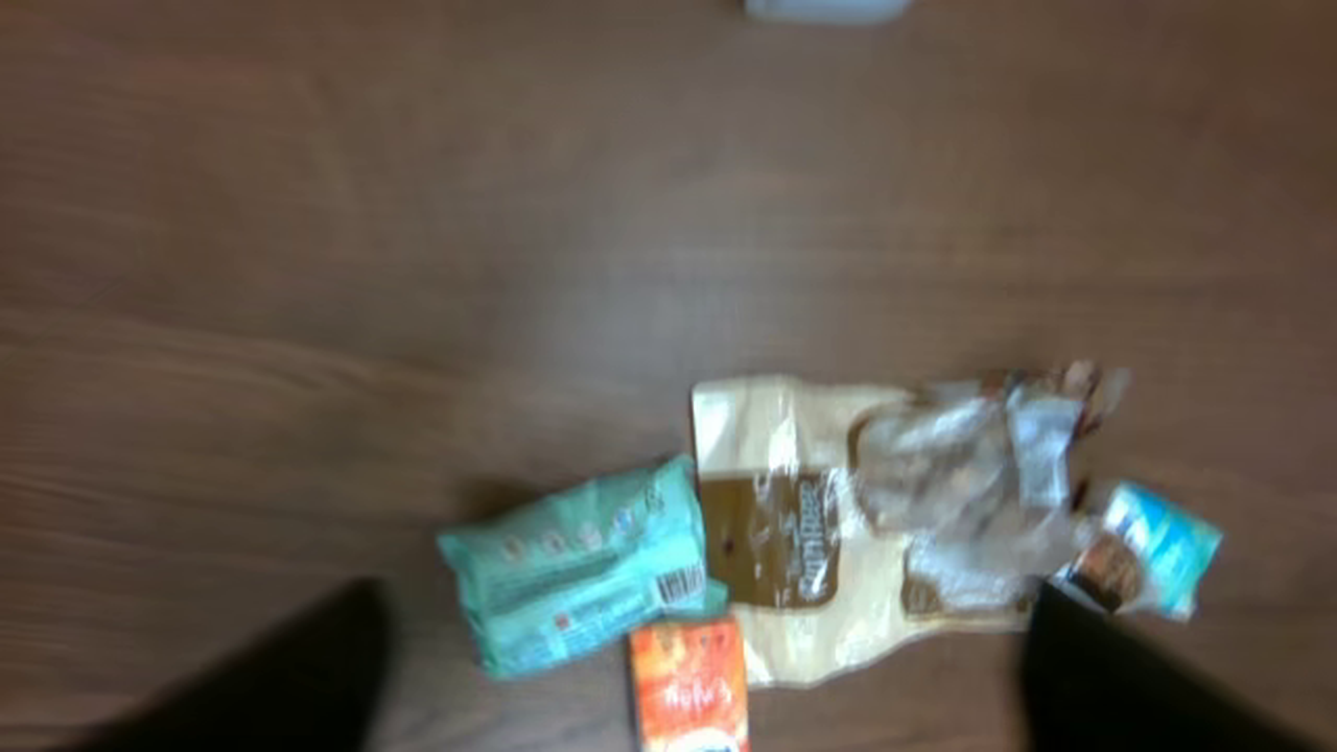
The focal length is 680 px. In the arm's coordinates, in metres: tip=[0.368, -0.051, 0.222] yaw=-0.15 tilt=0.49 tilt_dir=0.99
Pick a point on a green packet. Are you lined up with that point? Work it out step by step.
Green packet: pixel (581, 565)
Going straight down, the gripper lands at: (561, 438)
Offset right in the picture: about 0.007 m
Offset up in the picture: about -0.053 m
Picture right, in the arm's axes = (cos(yaw), sin(yaw)) = (cos(-0.15), sin(-0.15)) = (0.989, -0.149)
Picture up, in the arm's axes = (-sin(yaw), cos(yaw)) = (0.149, 0.989)
Move = offset right * picture right + offset up * picture up = 0.007 * (0.989, -0.149) + (-0.053) * (0.149, 0.989) = (-0.001, -0.053) m
Goal = tip + move = (0.368, -0.051) + (-0.001, -0.053) = (0.367, -0.104) m
Length of the move = sqrt((-0.001)^2 + (-0.053)^2) = 0.053 m
Lined up (within 0.02 m)? 0.053 >= 0.02, so no
